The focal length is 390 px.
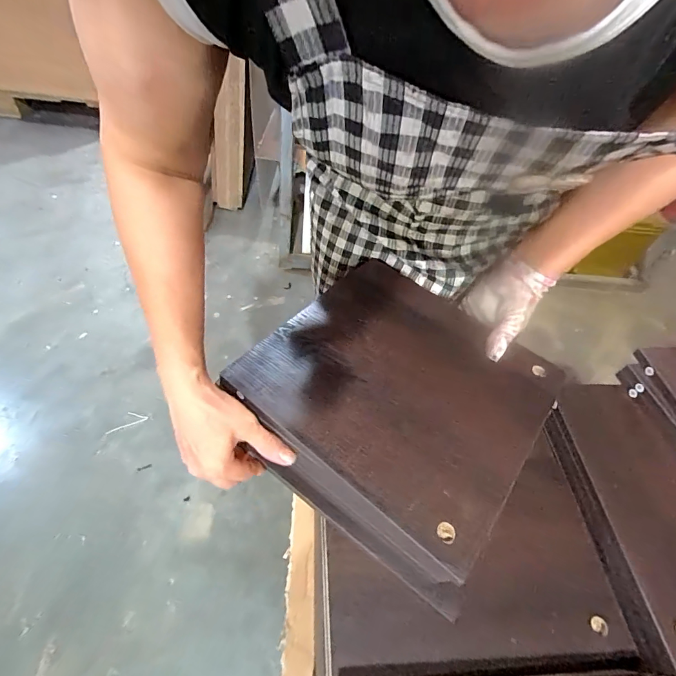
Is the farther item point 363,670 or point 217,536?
point 217,536

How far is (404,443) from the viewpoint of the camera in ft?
1.195

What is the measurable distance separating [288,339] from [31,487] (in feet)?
2.721

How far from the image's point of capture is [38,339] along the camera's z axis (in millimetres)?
1104

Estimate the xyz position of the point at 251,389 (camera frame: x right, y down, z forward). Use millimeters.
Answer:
(-85, 50, 383)

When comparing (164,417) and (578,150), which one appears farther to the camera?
(164,417)

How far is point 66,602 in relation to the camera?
2.433 ft

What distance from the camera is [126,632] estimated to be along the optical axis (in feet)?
2.345

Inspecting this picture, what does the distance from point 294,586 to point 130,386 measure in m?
0.752

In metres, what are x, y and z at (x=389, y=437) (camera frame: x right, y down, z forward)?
(0.048, 0.093, 0.365)

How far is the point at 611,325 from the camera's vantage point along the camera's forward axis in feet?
4.545

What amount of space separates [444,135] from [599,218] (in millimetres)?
237

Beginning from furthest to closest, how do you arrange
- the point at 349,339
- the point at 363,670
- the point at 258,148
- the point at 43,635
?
the point at 258,148
the point at 43,635
the point at 349,339
the point at 363,670

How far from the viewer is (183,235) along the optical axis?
354 millimetres

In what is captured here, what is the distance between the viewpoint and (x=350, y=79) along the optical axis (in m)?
0.215

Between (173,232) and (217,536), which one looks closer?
(173,232)

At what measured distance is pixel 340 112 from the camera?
0.242 metres

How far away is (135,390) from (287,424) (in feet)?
2.745

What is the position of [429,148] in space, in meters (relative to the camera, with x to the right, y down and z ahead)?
(0.060, -0.123, 0.254)

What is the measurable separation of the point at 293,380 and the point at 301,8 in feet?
0.961

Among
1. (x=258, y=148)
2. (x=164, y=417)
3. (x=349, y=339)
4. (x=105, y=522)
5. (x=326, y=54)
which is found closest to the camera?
(x=326, y=54)

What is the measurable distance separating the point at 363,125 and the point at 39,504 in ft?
3.359

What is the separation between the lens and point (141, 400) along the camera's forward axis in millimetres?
1024
